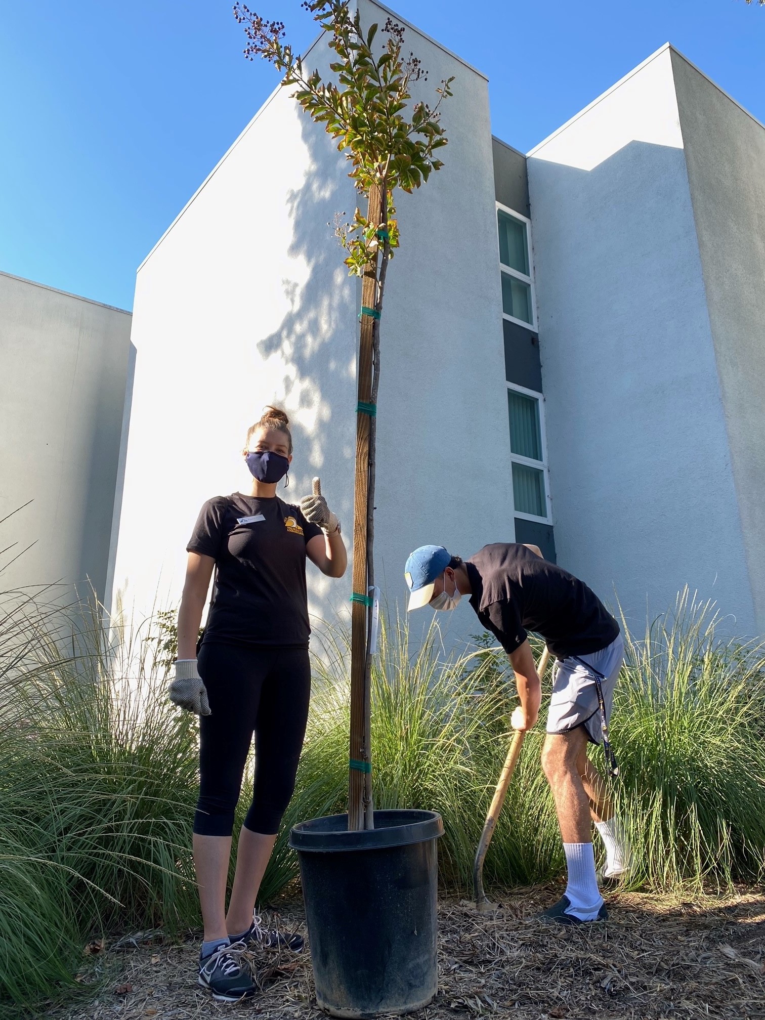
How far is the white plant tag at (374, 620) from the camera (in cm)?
233.6
